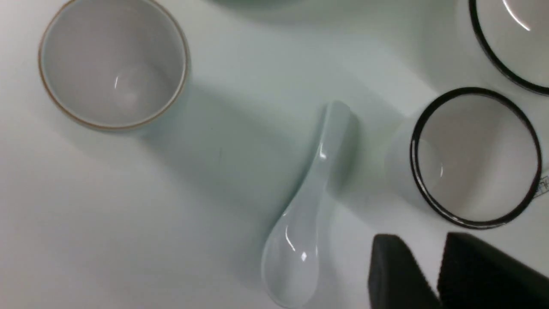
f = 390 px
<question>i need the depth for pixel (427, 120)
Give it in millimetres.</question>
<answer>218</answer>
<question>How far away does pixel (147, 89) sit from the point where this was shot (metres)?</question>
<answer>0.276</answer>
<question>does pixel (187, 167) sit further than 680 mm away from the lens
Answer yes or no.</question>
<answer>no</answer>
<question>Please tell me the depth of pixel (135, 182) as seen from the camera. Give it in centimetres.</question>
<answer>27.0</answer>
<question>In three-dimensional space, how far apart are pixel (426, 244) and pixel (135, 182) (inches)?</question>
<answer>8.5</answer>
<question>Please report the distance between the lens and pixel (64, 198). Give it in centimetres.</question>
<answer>26.3</answer>
